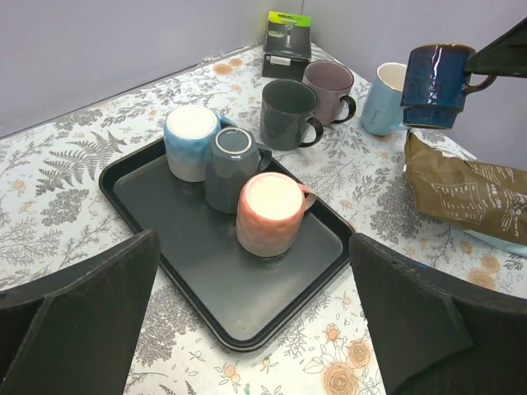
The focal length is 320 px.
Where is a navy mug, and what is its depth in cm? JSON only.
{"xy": [436, 90], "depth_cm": 32.7}
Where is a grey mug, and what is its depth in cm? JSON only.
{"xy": [235, 158], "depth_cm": 40.2}
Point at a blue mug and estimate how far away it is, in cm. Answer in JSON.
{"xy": [381, 117], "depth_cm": 56.8}
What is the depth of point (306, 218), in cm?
49.3
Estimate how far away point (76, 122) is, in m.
0.563
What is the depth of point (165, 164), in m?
0.527
